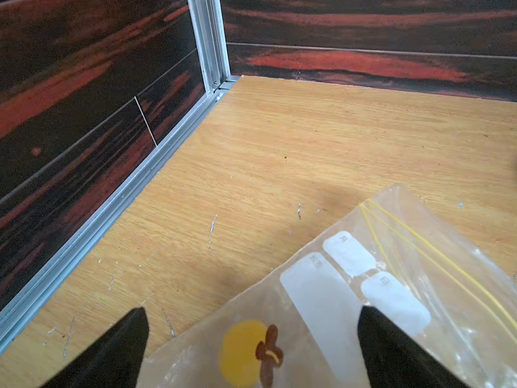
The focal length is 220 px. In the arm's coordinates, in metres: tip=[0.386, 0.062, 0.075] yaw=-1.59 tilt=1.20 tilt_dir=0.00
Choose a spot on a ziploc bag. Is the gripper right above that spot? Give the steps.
Ziploc bag: pixel (224, 350)
Spot straight below the gripper: (255, 350)
Gap right in the image ≈ -0.021 m
Gap up in the image ≈ 0.001 m
Image right, in the arm's axes = (cos(yaw), sin(yaw)) = (cos(-1.59), sin(-1.59)) = (-0.019, -1.000)
Image up, in the arm's axes = (-sin(yaw), cos(yaw)) = (1.000, -0.019)
Move = gap right × image right + gap up × image up = -0.021 × (-0.019, -1.000) + 0.001 × (1.000, -0.019) = (0.001, 0.021) m
Target = tip + move = (0.386, 0.062) + (0.001, 0.021) = (0.387, 0.083) m
Distance to move = √(0.001² + 0.021²) = 0.021 m
Lined up (within 0.02 m)? 0.021 ≥ 0.02, so no
